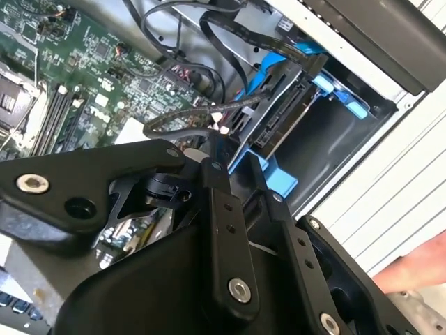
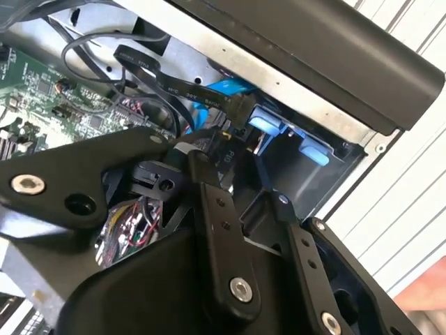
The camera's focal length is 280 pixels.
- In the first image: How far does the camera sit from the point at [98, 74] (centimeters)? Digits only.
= 32.6
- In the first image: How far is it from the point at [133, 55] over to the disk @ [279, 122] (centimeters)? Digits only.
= 20.3
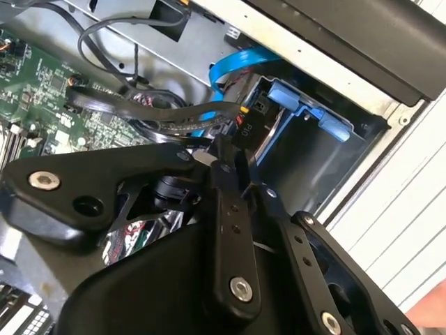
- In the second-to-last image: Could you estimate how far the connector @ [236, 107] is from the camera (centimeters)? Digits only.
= 12.3
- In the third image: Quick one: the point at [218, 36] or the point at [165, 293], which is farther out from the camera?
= point at [218, 36]
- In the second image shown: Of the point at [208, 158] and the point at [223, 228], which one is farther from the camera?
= point at [208, 158]
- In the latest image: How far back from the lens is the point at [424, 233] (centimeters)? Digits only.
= 32.7
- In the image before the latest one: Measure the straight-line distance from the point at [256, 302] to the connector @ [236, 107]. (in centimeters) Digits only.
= 8.2
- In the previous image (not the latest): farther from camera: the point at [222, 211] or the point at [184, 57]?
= point at [184, 57]
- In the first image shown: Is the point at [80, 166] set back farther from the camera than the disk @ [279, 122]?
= no
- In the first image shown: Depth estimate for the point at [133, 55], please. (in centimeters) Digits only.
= 31.6
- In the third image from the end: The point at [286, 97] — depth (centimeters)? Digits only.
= 20.6
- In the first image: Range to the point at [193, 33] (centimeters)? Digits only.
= 31.5
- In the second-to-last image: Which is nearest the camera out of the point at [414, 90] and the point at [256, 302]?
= point at [256, 302]
